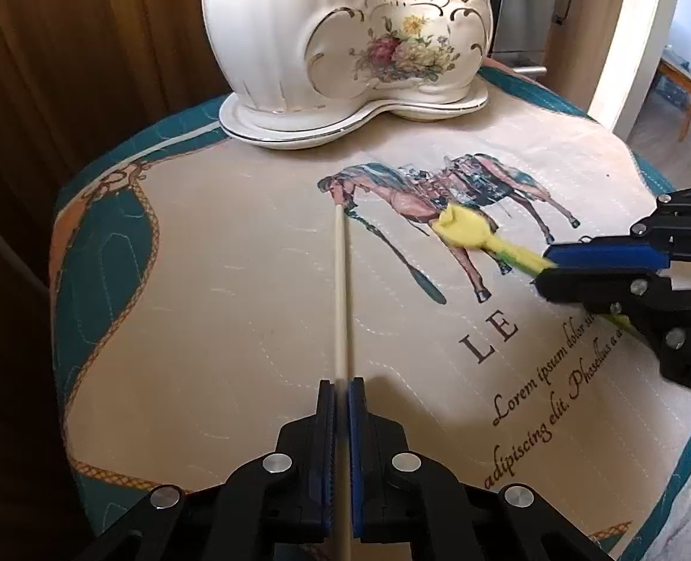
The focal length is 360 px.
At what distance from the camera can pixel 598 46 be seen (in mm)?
711

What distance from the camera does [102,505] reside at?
95 mm

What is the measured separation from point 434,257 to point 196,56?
0.370 meters

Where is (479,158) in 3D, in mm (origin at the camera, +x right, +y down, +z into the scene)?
(84, -78, 208)

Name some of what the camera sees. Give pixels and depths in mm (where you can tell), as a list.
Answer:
- pale chopstick [341,291]: 153 mm
- scoop [461,226]: 168 mm
- white floral ceramic holder [343,26]: 140 mm
- wooden cabinet [19,62]
- horse-print cloth [224,280]: 157 mm

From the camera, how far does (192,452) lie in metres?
0.112

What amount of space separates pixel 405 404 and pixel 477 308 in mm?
53

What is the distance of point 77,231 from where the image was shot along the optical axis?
0.174 metres

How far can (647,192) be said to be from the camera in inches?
7.73

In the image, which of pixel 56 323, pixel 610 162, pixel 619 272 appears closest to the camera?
pixel 619 272

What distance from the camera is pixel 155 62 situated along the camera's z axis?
12.27 inches

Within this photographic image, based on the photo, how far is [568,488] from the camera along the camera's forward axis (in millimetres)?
100

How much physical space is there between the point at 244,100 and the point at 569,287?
0.191 metres

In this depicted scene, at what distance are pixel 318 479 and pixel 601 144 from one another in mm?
313

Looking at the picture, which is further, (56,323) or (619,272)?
(56,323)

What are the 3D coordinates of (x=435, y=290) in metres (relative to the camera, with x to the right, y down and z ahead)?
(0.039, 0.004, 0.153)

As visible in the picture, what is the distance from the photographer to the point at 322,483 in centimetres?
7.1

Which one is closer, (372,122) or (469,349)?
(469,349)
